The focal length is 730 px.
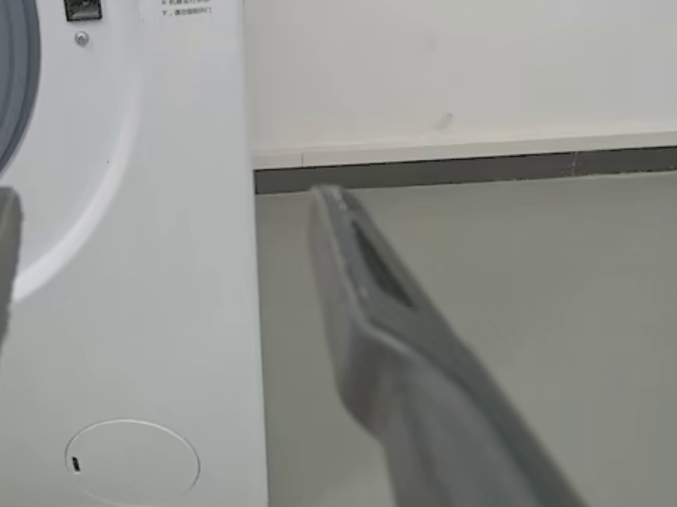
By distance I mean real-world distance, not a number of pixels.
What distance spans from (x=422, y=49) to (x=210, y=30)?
70.2 centimetres

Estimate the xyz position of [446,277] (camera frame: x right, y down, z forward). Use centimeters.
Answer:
(13.1, 2.8, 102.4)

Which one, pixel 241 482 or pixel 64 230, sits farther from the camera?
pixel 241 482

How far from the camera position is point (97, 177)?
47.9cm

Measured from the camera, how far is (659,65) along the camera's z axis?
1.15 m

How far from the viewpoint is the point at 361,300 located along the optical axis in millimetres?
95

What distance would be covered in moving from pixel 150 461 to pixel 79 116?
1.047 ft

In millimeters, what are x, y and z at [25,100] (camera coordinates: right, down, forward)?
(-204, -101, 447)

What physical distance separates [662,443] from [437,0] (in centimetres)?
59.4

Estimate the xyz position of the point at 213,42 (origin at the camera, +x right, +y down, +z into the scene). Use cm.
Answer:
(-7.3, -12.5, 42.0)

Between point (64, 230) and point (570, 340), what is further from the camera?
point (570, 340)

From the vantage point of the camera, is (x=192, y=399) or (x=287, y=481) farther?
(x=287, y=481)

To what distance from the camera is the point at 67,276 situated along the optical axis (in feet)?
1.66

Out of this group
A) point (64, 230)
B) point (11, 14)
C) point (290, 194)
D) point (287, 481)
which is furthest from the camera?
point (290, 194)

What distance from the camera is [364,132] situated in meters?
1.13

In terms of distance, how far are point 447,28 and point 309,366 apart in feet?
1.69

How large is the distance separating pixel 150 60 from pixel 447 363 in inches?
14.85

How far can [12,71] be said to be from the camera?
0.43 meters

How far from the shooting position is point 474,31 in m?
1.07

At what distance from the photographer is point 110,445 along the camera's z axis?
613 millimetres

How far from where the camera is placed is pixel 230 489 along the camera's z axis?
661 mm

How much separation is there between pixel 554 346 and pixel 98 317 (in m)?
0.57

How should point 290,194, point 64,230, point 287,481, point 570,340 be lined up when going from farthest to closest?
point 290,194 > point 570,340 > point 287,481 > point 64,230
